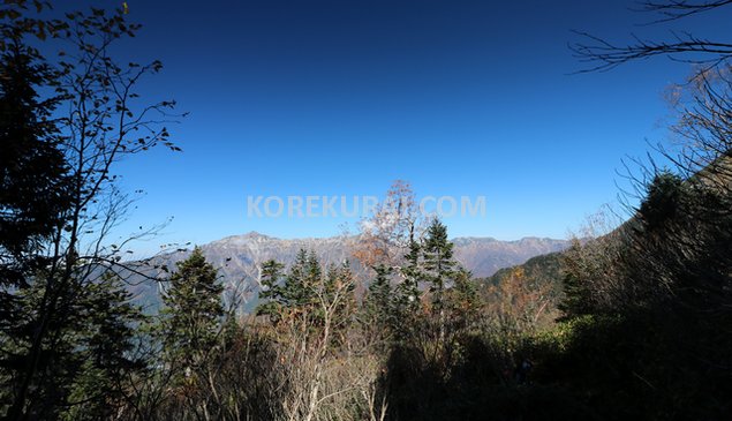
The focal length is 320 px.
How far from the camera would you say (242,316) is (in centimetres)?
402

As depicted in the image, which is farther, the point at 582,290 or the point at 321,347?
the point at 582,290

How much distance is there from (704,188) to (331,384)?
6698 millimetres

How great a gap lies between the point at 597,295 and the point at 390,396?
10868mm

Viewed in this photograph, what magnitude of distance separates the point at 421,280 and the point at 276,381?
25.8 m

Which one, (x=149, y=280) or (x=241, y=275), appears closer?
(x=241, y=275)

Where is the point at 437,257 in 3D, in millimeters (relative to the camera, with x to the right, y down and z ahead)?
(6481, 4286, 28875)

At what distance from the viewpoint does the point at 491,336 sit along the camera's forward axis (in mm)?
9055

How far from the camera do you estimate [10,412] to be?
3129 mm

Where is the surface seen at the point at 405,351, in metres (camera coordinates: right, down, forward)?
(0.87, 3.12, 7.06)

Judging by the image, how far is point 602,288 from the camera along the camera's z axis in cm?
1177

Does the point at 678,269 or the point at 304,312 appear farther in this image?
the point at 678,269

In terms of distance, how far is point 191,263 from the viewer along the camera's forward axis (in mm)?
20531

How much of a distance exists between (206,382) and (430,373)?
14.0 ft

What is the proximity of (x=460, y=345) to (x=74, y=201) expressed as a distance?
8.70 meters

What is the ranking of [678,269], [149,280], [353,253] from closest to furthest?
[149,280] < [678,269] < [353,253]

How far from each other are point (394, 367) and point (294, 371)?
523 cm

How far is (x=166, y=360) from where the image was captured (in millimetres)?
3100

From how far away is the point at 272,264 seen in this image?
25797mm

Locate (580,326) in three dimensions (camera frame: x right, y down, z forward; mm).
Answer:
(6402, 3476, 9508)

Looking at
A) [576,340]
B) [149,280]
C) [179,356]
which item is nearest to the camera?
[179,356]

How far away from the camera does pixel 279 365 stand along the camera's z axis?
10.5 ft

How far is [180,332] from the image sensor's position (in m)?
6.09
